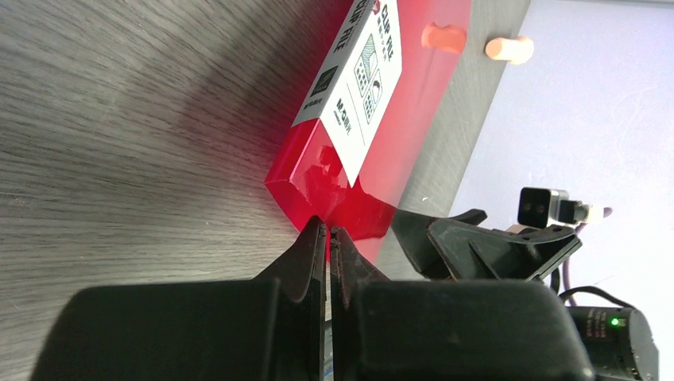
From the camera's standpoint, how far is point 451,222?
268mm

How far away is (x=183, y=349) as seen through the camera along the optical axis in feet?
0.099

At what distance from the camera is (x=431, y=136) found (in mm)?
426

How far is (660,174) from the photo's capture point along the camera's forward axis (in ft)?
2.103

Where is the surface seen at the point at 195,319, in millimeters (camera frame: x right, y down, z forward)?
(-13, 12, 32)

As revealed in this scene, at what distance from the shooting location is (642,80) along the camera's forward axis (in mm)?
673

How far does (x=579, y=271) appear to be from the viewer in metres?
0.674

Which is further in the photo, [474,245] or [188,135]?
[474,245]

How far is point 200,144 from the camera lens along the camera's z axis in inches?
5.26

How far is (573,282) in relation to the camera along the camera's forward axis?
2.219 feet

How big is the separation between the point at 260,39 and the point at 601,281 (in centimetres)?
78.6

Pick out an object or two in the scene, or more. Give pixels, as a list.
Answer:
- red folder (318, 178)

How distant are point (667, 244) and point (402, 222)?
1.982ft

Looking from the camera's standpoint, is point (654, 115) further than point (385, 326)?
Yes

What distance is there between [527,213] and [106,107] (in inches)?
15.14

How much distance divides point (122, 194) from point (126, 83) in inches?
1.42

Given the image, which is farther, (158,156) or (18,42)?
(158,156)

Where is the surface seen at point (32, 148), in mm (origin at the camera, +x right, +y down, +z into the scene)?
(-80, -11, 89)
